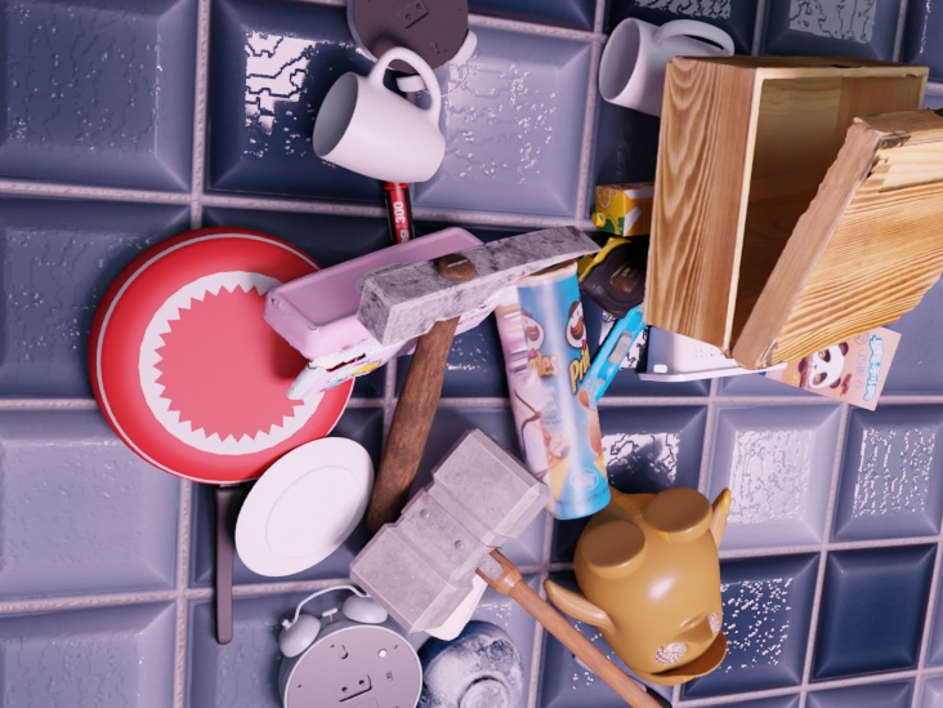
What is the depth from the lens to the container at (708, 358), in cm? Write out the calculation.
Edges: (647, 336), (785, 366)
Physical size across the line of sight: about 13.5 cm
Size in pixels = sqrt((785 - 647)^2 + (366 - 336)^2) = 141 px
Focal length: about 1180 px
Distance from the camera = focal length * physical size / size in pixels = 1180 * 13.5 / 141 = 113.0 cm
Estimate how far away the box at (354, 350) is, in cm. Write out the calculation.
Edges: (264, 319), (480, 240)
Physical size across the line of sight: about 18.6 cm
Size in pixels = sqrt((480 - 264)^2 + (319 - 240)^2) = 230 px
Distance from the camera = focal length * physical size / size in pixels = 1180 * 18.6 / 230 = 95.4 cm
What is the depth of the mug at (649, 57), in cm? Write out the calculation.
Edges: (601, 53), (734, 53)
Physical size across the line of sight: about 11.6 cm
Size in pixels = 734 - 601 = 133 px
Distance from the camera = focal length * physical size / size in pixels = 1180 * 11.6 / 133 = 102.9 cm
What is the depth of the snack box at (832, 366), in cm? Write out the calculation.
Edges: (764, 371), (876, 406)
Physical size across the line of sight: about 12.1 cm
Size in pixels = sqrt((876 - 764)^2 + (406 - 371)^2) = 117 px
Distance from the camera = focal length * physical size / size in pixels = 1180 * 12.1 / 117 = 122.0 cm
